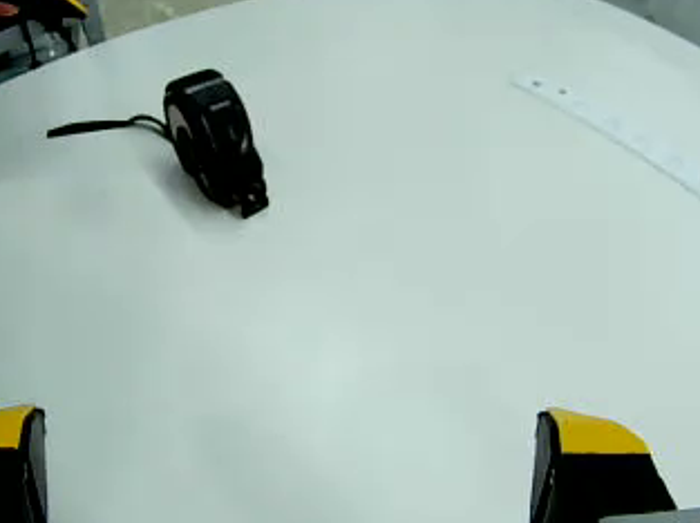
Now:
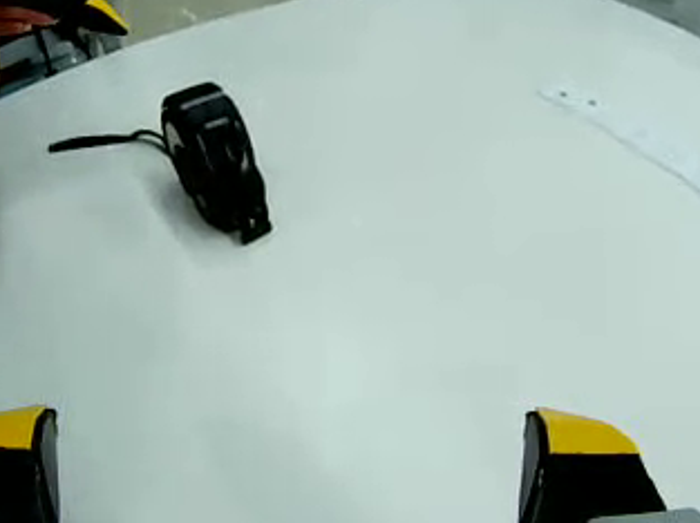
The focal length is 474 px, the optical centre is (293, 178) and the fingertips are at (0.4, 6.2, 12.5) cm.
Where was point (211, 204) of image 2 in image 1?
[213, 182]
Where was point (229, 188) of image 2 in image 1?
[228, 169]
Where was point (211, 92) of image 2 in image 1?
[212, 78]
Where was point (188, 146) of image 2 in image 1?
[192, 127]
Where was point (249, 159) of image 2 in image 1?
[248, 140]
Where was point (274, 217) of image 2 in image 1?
[271, 193]
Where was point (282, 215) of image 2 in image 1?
[278, 194]
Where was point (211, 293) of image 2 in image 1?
[210, 274]
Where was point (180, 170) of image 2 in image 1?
[180, 152]
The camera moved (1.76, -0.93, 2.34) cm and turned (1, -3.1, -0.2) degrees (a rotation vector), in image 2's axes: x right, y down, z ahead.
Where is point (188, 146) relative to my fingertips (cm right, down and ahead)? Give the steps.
Same point in image 1: (192, 127)
Lens distortion: small
Without the rotation = (192, 127) rotated by (-1, 3.1, 0.2) degrees = (219, 136)
Shift in x = 219 - 188 = 31 px
Pixels from centre = 219 - 293 = -74 px
Depth = (focal length × move right - pixels from centre × move ahead) / shift = (474 × 1.76 - (-74) × 2.34) / 31 = (834.24 - (-173.16)) / 31 = 1007.4 / 31 = 32.5 cm
Right of the camera = (x - centre x) × depth / focal length = (188 - 293) × 32.5 / 474 = -7.2 cm
Down from the camera = (y - centre y) × depth / focal length = (146 - 178) × 32.5 / 474 = -2.2 cm
From the fingertips = (right, down, depth) - fingertips = (-7.2, -2.2, 32.5) - (0.4, 6.2, 12.5) = (-7.6, -8.4, 20.0) cm
Would closing now pinch that exact spot? no
